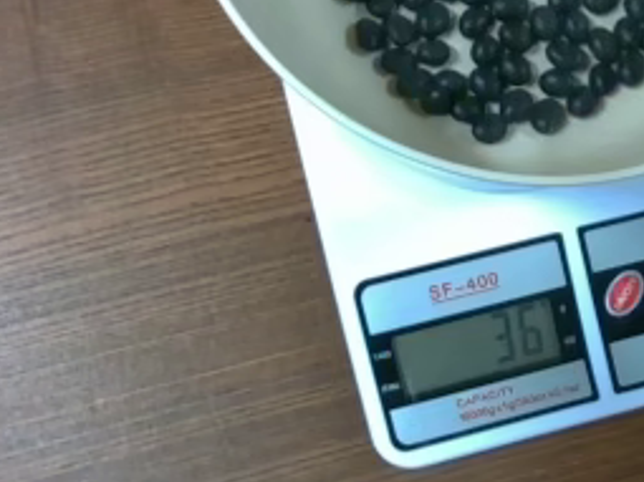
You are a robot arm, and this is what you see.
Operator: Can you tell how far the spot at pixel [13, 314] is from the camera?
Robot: Roughly 29.3cm.
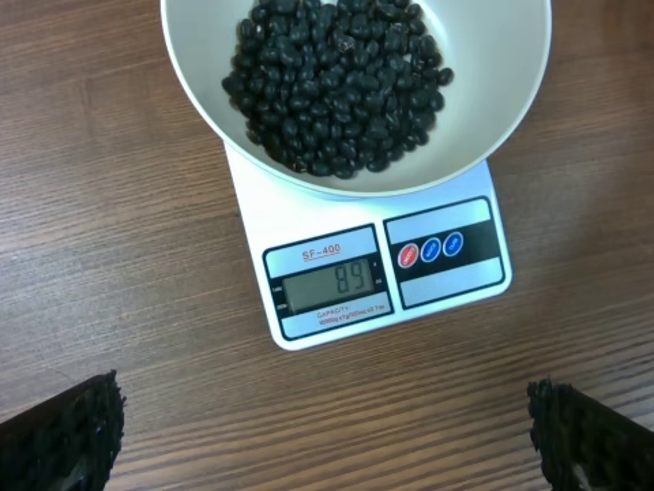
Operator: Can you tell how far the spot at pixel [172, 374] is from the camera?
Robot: Roughly 26.9cm.
